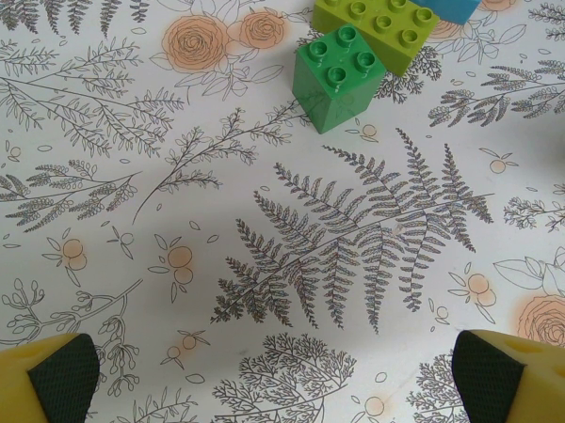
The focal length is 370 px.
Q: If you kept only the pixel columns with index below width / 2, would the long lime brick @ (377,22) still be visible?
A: no
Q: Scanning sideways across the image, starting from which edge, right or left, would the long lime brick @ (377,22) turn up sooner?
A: right
